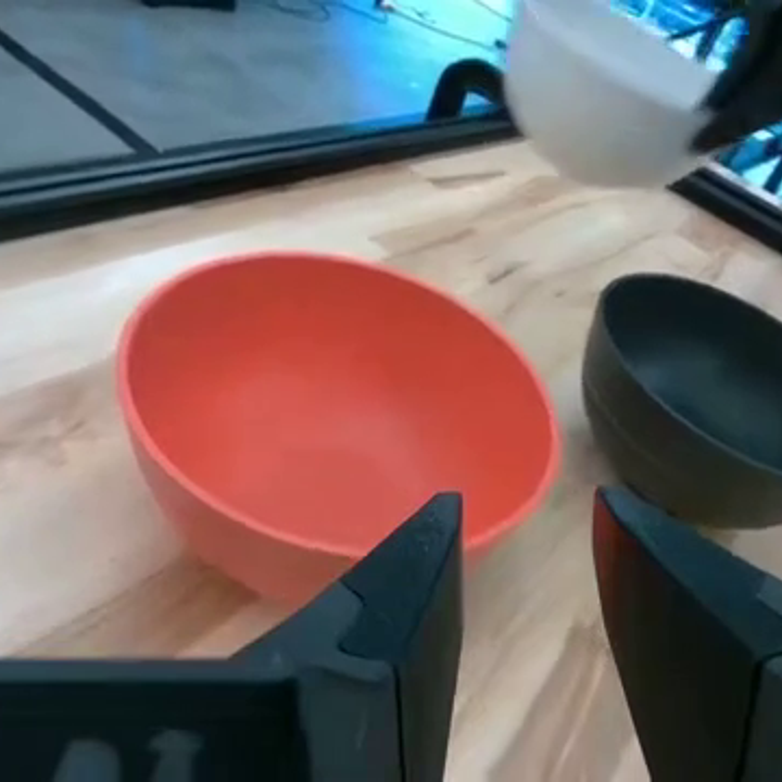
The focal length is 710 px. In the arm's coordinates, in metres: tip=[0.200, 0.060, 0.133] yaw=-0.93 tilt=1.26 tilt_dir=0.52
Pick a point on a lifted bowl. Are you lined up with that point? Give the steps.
Lifted bowl: at (613, 92)
Spot straight below the gripper: below the picture
Gap right in the picture ~ 0.067 m
Gap up in the picture ~ 0.294 m
Picture right, in the arm's axes = (cos(yaw), sin(yaw)) = (cos(-0.93), sin(-0.93)) = (0.598, -0.802)
Picture up, in the arm's axes = (-sin(yaw), cos(yaw)) = (0.802, 0.598)
Move = gap right * picture right + gap up * picture up = 0.067 * (0.598, -0.802) + 0.294 * (0.802, 0.598) = (0.276, 0.122) m
Goal = tip + move = (0.200, 0.060) + (0.276, 0.122) = (0.476, 0.182) m
Length of the move = sqrt(0.276**2 + 0.122**2) = 0.302 m
Lined up (within 0.02 m)? 0.302 >= 0.02, so no
